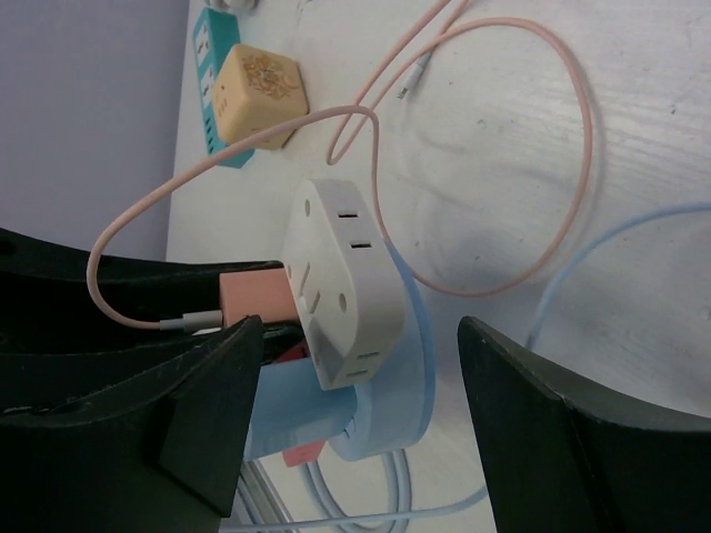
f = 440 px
**Question:** Which direction, left or right, do you sweep the blue block seen at (216, 33) to get it farther from the gripper, as the camera sees it?
**Answer:** left

**Question:** If a ripple spread out evenly in all directions from the camera, which object would it pass first, the white adapter seen at (341, 271) or the blue block seen at (216, 33)?
**Answer:** the white adapter

**Question:** Picture this frame reflected across its horizontal center line. On which side of the blue block seen at (216, 33), right or left, does the white adapter seen at (341, 271) land?
**Answer:** right

